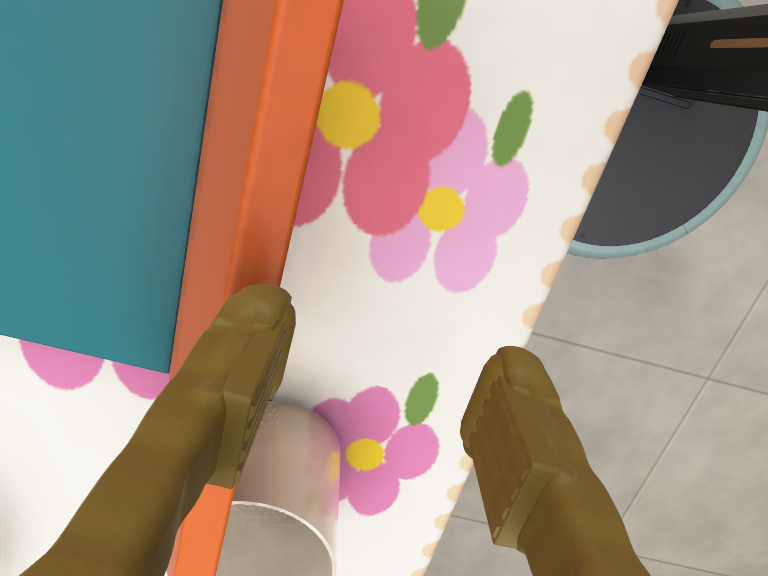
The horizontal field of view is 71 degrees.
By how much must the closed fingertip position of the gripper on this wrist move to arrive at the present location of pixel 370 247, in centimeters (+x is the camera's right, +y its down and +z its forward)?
(-0.7, -4.3, 16.8)

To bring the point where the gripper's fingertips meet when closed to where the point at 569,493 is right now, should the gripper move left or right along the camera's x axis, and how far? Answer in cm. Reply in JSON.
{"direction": "right", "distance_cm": 3.4}

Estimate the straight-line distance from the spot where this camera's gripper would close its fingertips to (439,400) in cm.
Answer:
21.8

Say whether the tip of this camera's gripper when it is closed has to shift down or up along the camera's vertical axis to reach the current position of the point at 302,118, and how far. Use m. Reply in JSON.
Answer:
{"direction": "up", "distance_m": 0.059}

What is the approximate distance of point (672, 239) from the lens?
0.877 m

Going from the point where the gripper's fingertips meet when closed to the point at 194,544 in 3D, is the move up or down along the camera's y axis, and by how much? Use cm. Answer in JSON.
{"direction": "down", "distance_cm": 6.2}

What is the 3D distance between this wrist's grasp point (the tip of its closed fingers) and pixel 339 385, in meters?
0.210

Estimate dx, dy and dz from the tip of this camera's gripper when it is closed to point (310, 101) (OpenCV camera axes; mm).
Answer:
(-16, -63, -13)

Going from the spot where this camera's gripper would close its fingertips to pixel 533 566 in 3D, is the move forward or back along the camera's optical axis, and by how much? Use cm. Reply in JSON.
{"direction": "back", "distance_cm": 3.6}

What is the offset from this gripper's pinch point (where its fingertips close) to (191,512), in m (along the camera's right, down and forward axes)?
(-0.059, 0.049, 0.033)

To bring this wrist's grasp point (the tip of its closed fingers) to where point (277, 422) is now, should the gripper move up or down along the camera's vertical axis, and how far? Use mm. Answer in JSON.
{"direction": "down", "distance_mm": 59}

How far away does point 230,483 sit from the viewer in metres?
0.101

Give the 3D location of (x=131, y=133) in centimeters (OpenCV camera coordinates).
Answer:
(-11.6, -7.1, 24.9)

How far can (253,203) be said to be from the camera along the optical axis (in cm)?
12.8

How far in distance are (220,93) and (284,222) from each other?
90 mm

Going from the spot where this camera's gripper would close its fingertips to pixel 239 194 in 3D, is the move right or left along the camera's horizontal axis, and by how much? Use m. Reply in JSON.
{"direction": "left", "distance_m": 0.034}

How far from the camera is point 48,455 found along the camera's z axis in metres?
0.363

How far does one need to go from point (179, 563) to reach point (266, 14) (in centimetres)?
16.6

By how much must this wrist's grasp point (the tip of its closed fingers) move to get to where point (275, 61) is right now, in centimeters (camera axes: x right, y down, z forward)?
(-2.3, -6.9, -1.9)

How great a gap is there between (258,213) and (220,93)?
0.090m
